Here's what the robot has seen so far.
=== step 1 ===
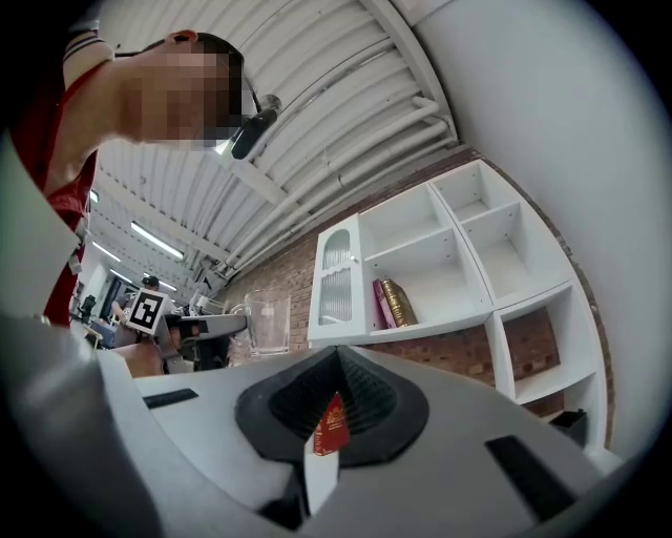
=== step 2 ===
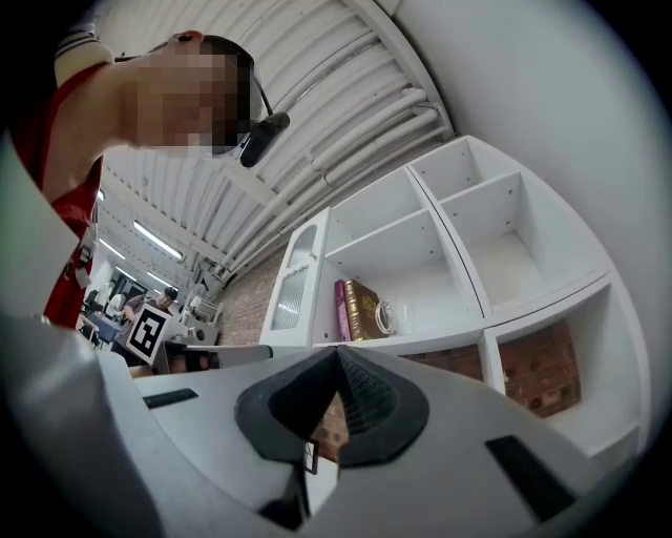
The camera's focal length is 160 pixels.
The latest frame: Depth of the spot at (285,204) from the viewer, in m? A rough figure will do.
1.6
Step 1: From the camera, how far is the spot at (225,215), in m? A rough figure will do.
2.1
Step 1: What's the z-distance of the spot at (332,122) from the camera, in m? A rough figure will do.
1.2
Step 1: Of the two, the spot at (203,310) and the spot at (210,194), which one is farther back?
spot at (203,310)
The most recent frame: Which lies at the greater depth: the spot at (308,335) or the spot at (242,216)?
spot at (242,216)
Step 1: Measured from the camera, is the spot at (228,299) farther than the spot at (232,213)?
yes
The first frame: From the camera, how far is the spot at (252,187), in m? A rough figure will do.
1.5
